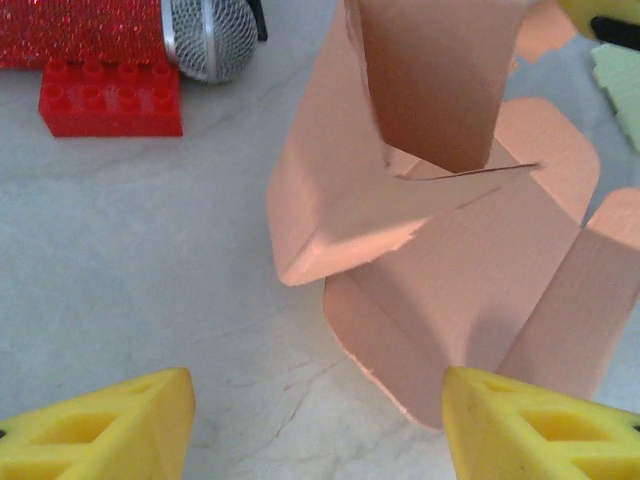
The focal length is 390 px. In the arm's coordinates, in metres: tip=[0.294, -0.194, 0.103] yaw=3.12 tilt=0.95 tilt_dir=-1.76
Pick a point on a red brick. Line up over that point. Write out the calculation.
Red brick: at (111, 100)
Going straight down, the gripper lands at: (271, 414)
Gap right in the picture ≈ -0.088 m
Gap up in the picture ≈ 0.140 m
Picture right, in the arm's axes = (cos(yaw), sin(yaw)) = (cos(3.12), sin(3.12)) = (-1.000, 0.022)
Picture up, in the arm's axes = (-sin(yaw), cos(yaw)) = (-0.022, -1.000)
Move = gap right * picture right + gap up * picture up = -0.088 * (-1.000, 0.022) + 0.140 * (-0.022, -1.000) = (0.085, -0.142) m
Goal = tip + move = (0.294, -0.194) + (0.085, -0.142) = (0.379, -0.336) m
Length of the move = sqrt(0.085^2 + (-0.142)^2) = 0.165 m
Already lined up (within 0.02 m)? 0.165 >= 0.02, so no
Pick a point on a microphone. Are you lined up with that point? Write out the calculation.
Microphone: at (207, 41)
Going straight down, the gripper lands at: (271, 414)
Gap right in the picture ≈ -0.045 m
Gap up in the picture ≈ 0.166 m
Picture right, in the arm's axes = (cos(yaw), sin(yaw)) = (cos(3.12), sin(3.12)) = (-1.000, 0.022)
Picture up, in the arm's axes = (-sin(yaw), cos(yaw)) = (-0.022, -1.000)
Move = gap right * picture right + gap up * picture up = -0.045 * (-1.000, 0.022) + 0.166 * (-0.022, -1.000) = (0.041, -0.167) m
Goal = tip + move = (0.294, -0.194) + (0.041, -0.167) = (0.335, -0.361) m
Length of the move = sqrt(0.041^2 + (-0.167)^2) = 0.172 m
Lined up (within 0.02 m)? 0.172 >= 0.02, so no
